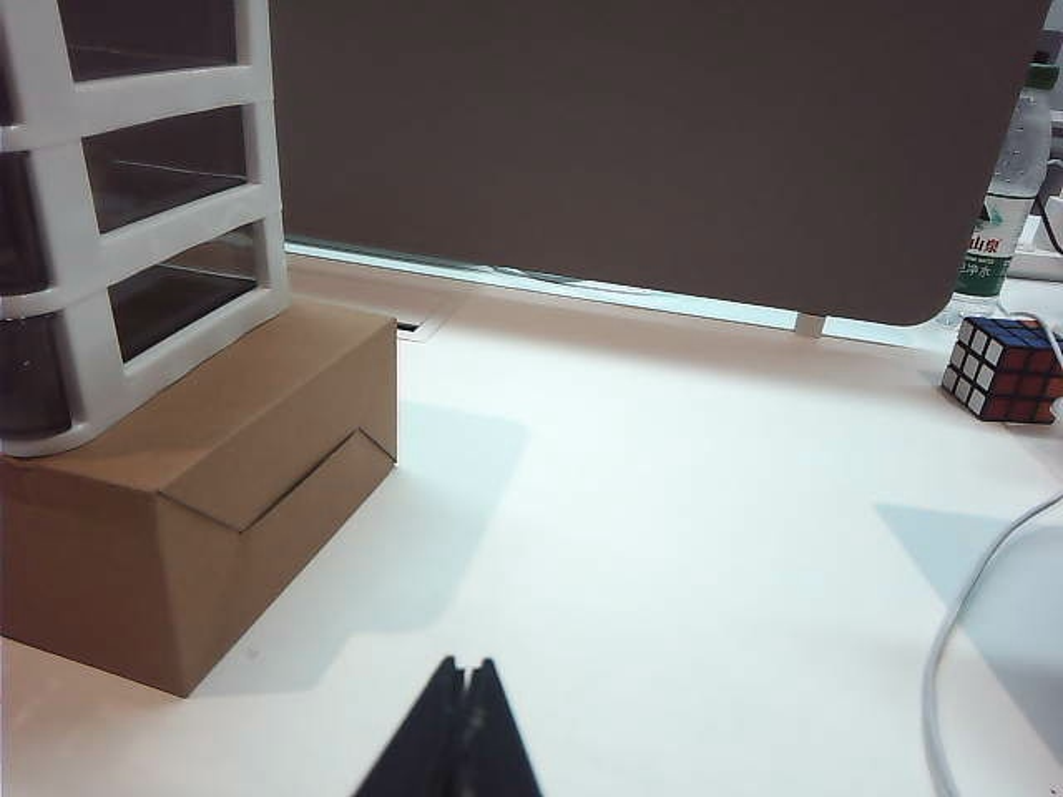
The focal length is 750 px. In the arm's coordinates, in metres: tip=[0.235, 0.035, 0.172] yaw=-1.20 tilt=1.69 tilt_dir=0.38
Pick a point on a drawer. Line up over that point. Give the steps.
Drawer: at (102, 216)
Spot straight below the gripper: below the picture
Gap right in the picture: about -0.143 m
Gap up in the picture: about 0.183 m
Picture right, in the arm's axes = (cos(yaw), sin(yaw)) = (cos(-1.20), sin(-1.20)) = (0.362, -0.932)
Picture up, in the arm's axes = (-sin(yaw), cos(yaw)) = (0.932, 0.362)
Move = gap right * picture right + gap up * picture up = -0.143 * (0.362, -0.932) + 0.183 * (0.932, 0.362) = (0.119, 0.200) m
Target = tip + move = (0.235, 0.035) + (0.119, 0.200) = (0.354, 0.235) m
Length of the move = sqrt(0.119^2 + 0.200^2) = 0.233 m
Lined up before moving (within 0.02 m)? 0.233 >= 0.02, so no
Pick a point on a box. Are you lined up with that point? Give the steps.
Box: at (201, 498)
Spot straight below the gripper: below the picture
Gap right in the picture: about -0.104 m
Gap up in the picture: about 0.152 m
Picture right, in the arm's axes = (cos(yaw), sin(yaw)) = (cos(-1.20), sin(-1.20)) = (0.362, -0.932)
Picture up, in the arm's axes = (-sin(yaw), cos(yaw)) = (0.932, 0.362)
Move = gap right * picture right + gap up * picture up = -0.104 * (0.362, -0.932) + 0.152 * (0.932, 0.362) = (0.104, 0.152) m
Target = tip + move = (0.235, 0.035) + (0.104, 0.152) = (0.339, 0.187) m
Length of the move = sqrt(0.104^2 + 0.152^2) = 0.184 m
Lined up (within 0.02 m)? 0.184 >= 0.02, so no
